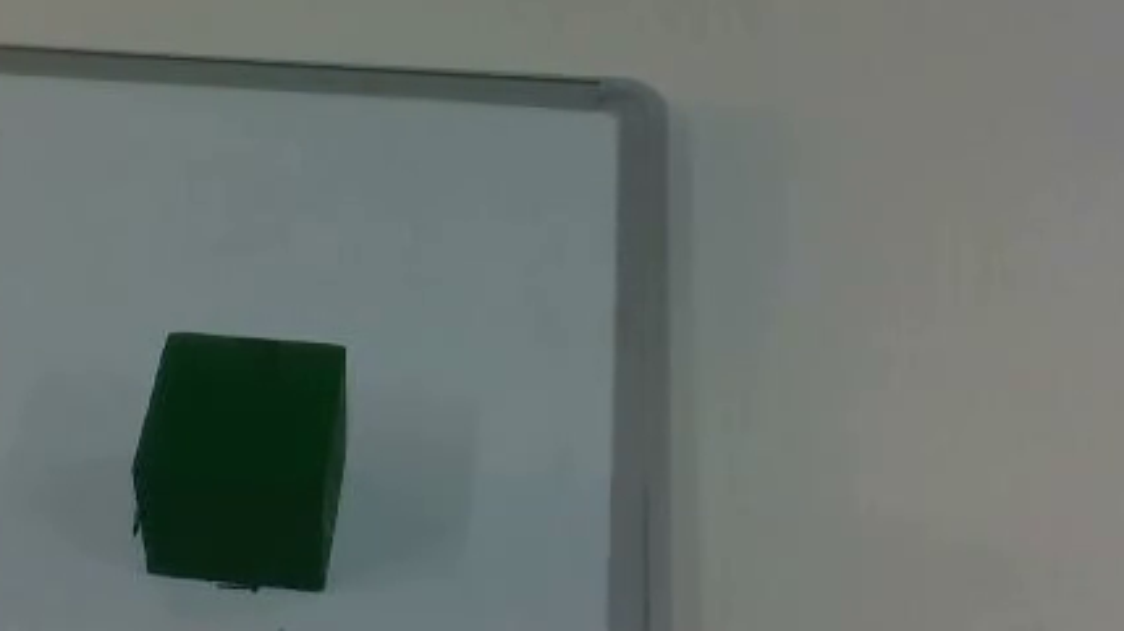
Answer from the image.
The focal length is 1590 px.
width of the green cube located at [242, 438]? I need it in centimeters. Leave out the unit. 5.1
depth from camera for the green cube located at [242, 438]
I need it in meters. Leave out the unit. 0.399
